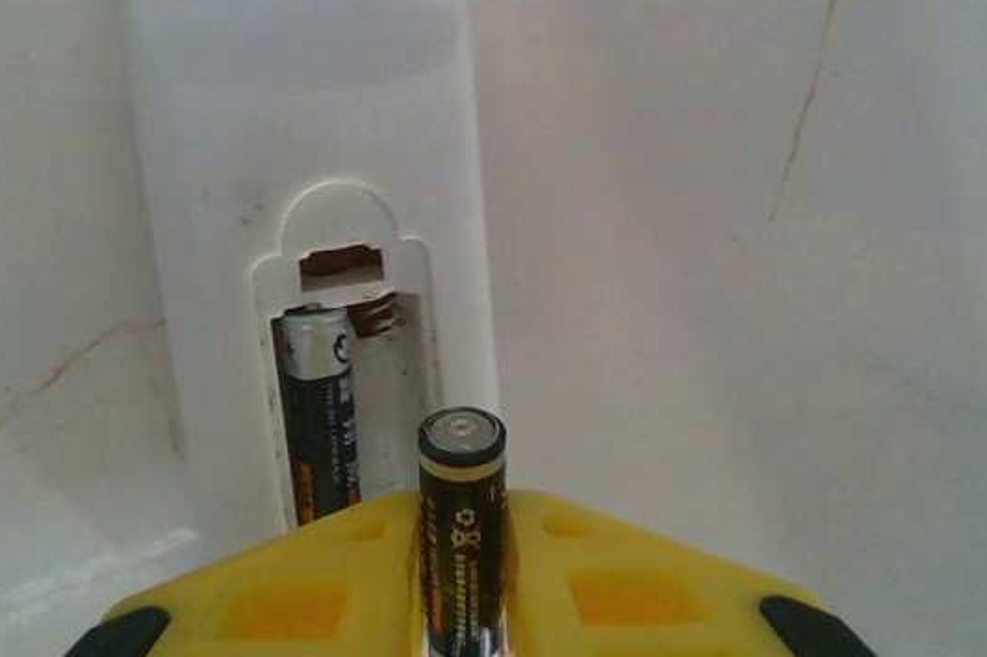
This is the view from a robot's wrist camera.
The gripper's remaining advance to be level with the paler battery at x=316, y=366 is 1.6 centimeters.
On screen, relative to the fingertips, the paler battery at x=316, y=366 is higher.
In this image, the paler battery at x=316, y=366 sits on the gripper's left.
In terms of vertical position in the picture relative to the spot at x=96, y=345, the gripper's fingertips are further down.
